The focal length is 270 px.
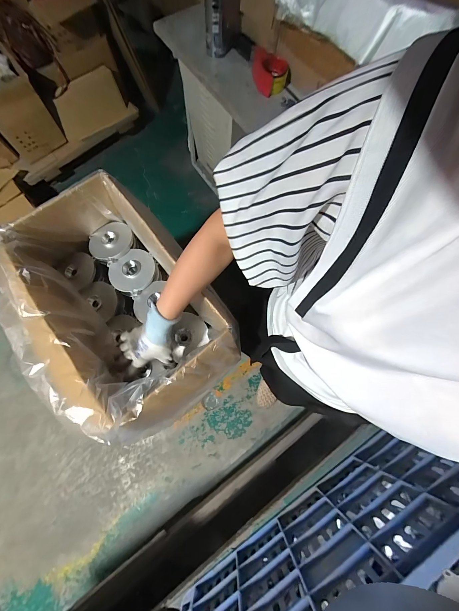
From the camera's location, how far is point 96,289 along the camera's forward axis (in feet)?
2.111

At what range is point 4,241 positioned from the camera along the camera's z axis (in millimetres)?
499

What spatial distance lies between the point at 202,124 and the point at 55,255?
2.942 feet

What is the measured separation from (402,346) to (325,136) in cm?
17.1

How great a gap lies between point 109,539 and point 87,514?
13.9 cm

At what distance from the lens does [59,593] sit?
993mm

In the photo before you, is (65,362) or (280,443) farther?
(280,443)

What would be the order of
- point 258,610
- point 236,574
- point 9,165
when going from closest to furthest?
1. point 258,610
2. point 236,574
3. point 9,165

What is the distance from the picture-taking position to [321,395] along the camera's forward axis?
1.443ft

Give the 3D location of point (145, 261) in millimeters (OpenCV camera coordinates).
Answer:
(-209, -107, 640)

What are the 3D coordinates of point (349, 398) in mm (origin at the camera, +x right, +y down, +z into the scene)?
(143, 113, 331)

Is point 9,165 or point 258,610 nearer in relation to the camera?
point 258,610

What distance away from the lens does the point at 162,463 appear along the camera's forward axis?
116.2 cm

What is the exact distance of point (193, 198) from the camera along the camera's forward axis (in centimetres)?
165.2

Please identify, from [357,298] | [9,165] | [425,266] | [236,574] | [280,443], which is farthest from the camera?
[9,165]

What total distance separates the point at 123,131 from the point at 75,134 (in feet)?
0.918

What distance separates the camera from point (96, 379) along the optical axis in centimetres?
43.5

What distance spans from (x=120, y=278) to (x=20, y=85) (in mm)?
1361

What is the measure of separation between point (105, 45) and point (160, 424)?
1904mm

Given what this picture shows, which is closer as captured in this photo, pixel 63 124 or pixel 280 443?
pixel 280 443

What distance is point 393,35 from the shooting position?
55.6 cm

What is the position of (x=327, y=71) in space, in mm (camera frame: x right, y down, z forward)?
(257, -621, 740)

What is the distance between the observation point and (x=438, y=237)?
6.64 inches
